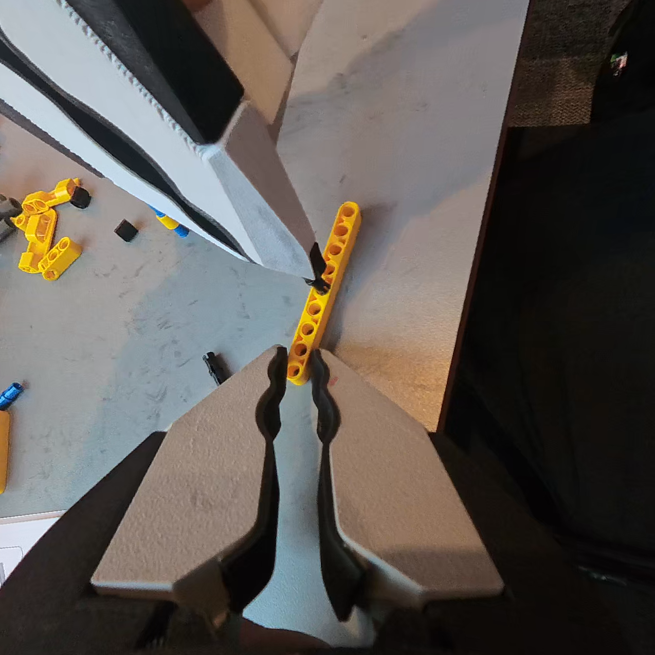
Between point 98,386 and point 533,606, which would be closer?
point 533,606

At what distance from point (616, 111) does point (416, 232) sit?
30.41 inches

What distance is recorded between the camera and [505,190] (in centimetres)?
27.6

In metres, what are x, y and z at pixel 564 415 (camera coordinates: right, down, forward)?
(0.125, 0.050, 0.224)

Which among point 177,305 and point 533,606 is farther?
point 177,305

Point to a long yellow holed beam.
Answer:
[328, 274]

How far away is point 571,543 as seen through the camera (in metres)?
0.210

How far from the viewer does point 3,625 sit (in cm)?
5.0

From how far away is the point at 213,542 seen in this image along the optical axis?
0.064m

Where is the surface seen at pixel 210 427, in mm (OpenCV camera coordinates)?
(-28, 24, 92)

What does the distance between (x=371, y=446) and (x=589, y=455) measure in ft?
0.590

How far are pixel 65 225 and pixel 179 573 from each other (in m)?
0.222

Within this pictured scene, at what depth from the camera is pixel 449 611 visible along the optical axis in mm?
56

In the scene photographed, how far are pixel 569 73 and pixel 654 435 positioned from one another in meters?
1.000

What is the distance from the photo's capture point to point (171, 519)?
0.223 feet

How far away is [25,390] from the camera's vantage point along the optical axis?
0.190 m

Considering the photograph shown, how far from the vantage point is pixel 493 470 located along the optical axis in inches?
9.74

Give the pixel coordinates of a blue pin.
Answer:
(9, 396)

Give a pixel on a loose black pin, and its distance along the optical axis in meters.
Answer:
[213, 365], 0.161 meters
